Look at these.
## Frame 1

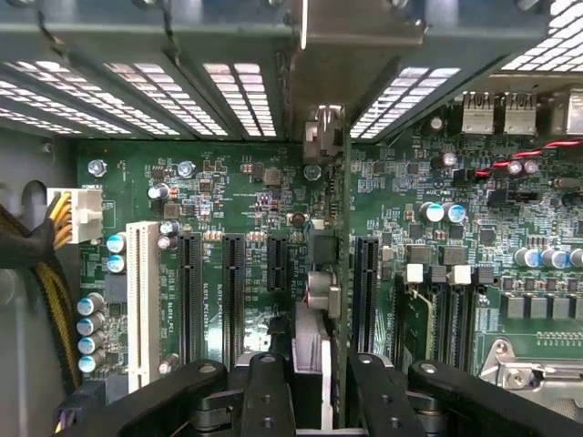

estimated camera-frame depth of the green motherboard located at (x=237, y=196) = 17 cm
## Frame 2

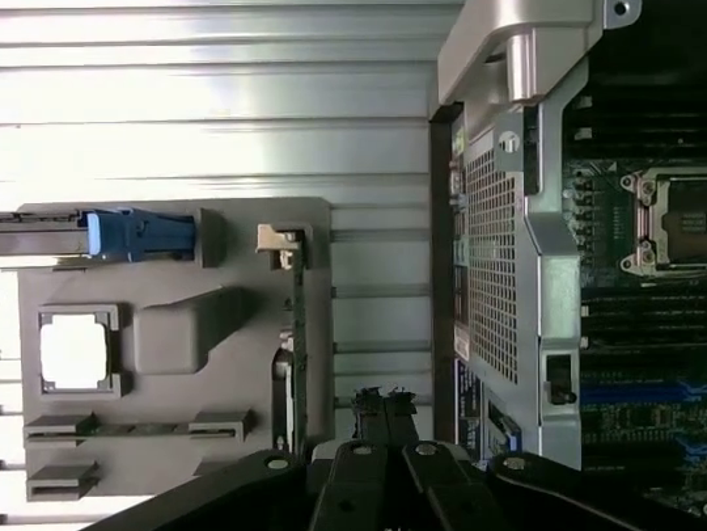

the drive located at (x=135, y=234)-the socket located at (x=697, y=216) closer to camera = the drive
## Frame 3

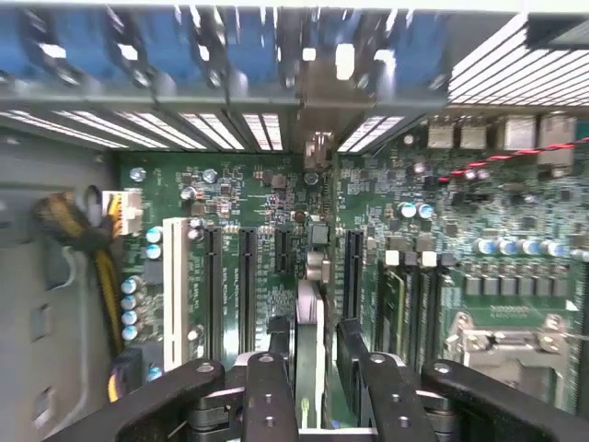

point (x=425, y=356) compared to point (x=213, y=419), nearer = point (x=213, y=419)
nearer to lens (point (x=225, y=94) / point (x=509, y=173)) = point (x=225, y=94)
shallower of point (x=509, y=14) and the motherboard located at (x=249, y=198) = point (x=509, y=14)
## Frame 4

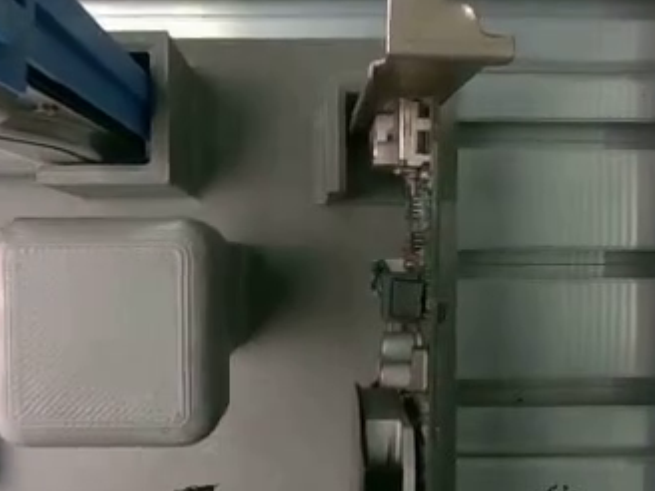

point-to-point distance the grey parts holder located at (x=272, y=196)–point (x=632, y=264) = 11 cm
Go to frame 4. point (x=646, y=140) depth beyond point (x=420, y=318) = 8 cm
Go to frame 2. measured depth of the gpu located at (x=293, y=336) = 28 cm
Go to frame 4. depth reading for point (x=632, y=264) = 24 cm
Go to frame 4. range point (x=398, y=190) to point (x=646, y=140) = 8 cm
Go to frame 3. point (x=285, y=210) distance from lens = 21 cm
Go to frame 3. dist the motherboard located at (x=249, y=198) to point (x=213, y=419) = 14 cm
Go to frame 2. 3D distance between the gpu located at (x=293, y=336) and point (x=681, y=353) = 27 cm
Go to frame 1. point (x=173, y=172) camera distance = 17 cm
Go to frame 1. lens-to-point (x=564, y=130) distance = 14 cm
